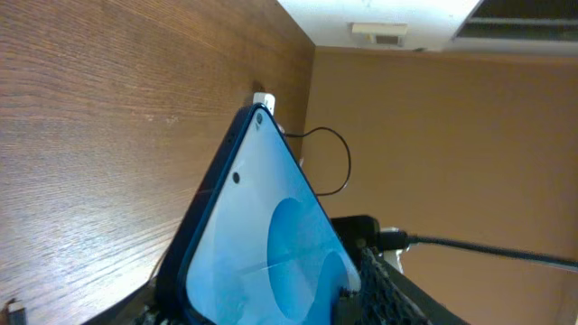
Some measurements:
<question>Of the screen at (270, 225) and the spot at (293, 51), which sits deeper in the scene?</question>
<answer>the spot at (293, 51)</answer>
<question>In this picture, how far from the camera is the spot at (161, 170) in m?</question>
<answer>0.365 m</answer>
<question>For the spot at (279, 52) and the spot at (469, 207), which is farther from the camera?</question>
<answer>the spot at (469, 207)</answer>
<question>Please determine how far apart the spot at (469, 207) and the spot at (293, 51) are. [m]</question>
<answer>0.641 m</answer>
